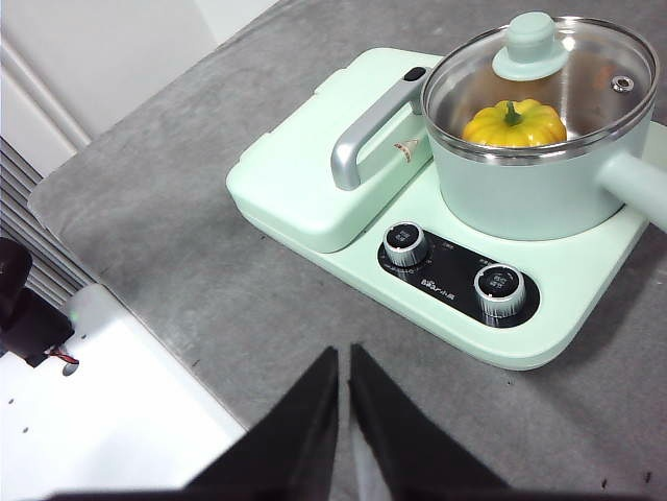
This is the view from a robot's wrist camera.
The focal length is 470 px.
The distance between the lens and the spot at pixel x=545, y=153 is 30 cm.
Along the camera's viewing axis, the spot at pixel x=536, y=98 is 37 cm out.
From where the picture was taken, the spot at pixel x=203, y=137 is about 72 cm away.
The vector from the spot at pixel x=545, y=153 to the spot at pixel x=203, y=137 has a length of 55 cm.
From the camera's viewpoint, the farther of the spot at pixel x=357, y=263 and the spot at pixel x=88, y=138 is the spot at pixel x=88, y=138.
For the spot at pixel x=498, y=463 versus the spot at pixel x=442, y=211, closer to the camera is the spot at pixel x=498, y=463.
The 3D distance between the spot at pixel x=498, y=463 and the spot at pixel x=357, y=263 comes to 18 cm.
